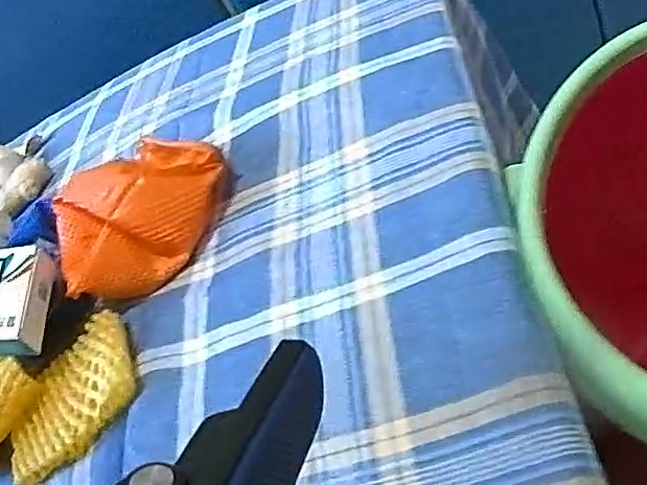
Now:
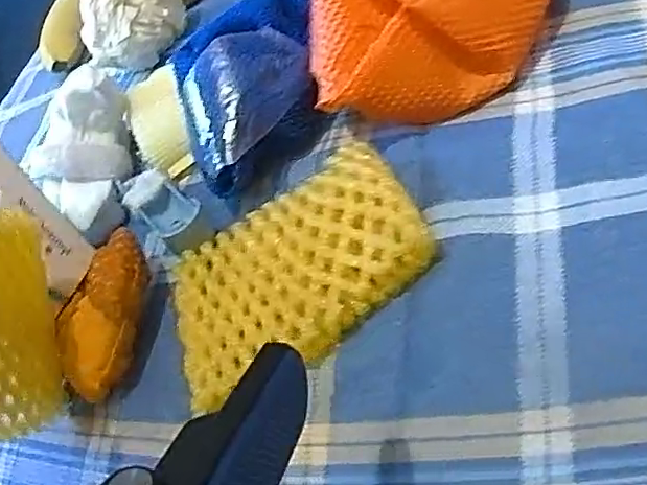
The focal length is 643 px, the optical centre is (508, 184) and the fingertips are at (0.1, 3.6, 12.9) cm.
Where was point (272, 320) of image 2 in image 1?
[48, 440]
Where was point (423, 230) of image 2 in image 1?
[123, 371]
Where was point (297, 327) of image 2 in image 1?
[61, 444]
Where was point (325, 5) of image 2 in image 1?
[62, 225]
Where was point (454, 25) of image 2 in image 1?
[139, 228]
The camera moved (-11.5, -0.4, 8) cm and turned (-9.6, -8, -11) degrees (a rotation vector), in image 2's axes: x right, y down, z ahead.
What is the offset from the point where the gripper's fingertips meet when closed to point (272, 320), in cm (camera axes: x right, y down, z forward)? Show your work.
Match in image 1: (48, 440)
Lens distortion: too large to triangulate
Depth ≈ 17.4 cm
Right of the camera ≈ -6.8 cm
Down from the camera ≈ 3.9 cm
Offset = (right, down, depth) - fingertips = (-6.8, 3.9, 17.4) - (0.1, 3.6, 12.9) = (-6.9, 0.3, 4.5) cm
Would the fingertips close on that exact spot? no
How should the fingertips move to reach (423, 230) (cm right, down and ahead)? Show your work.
Match in image 1: (123, 371)
Lens distortion: too large to triangulate
Depth ≈ 18.1 cm
Right of the camera = (x - centre x) * depth / focal length = (423 - 508) * 18.1 / 643 = -2.4 cm
Down from the camera = (y - centre y) * depth / focal length = (230 - 184) * 18.1 / 643 = 1.3 cm
Offset = (right, down, depth) - fingertips = (-2.4, 1.3, 18.1) - (0.1, 3.6, 12.9) = (-2.5, -2.3, 5.2) cm
Would the fingertips close on that exact spot? no
